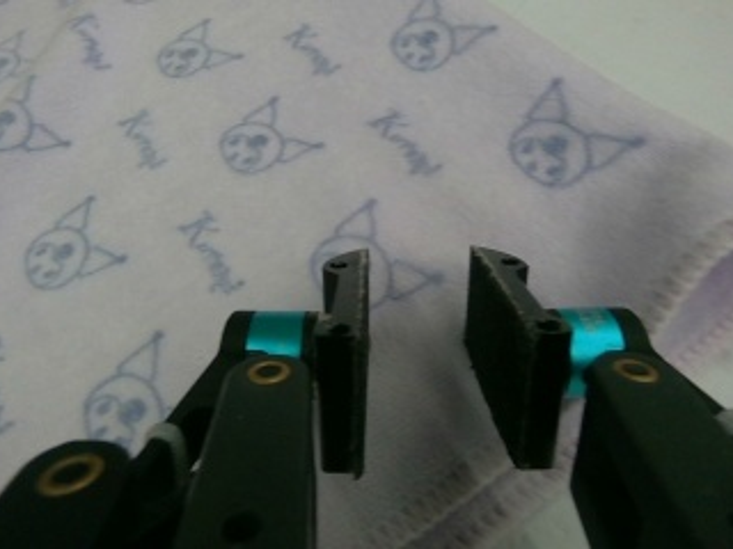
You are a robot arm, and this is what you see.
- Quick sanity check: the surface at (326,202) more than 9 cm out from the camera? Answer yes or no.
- Yes.
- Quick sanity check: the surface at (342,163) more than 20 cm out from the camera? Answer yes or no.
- No.
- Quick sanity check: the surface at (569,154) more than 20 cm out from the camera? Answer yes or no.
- No.
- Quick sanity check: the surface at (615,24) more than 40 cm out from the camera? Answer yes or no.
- No.
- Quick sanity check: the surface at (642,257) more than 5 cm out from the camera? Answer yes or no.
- Yes.
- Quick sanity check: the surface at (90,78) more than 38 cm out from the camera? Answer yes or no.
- No.
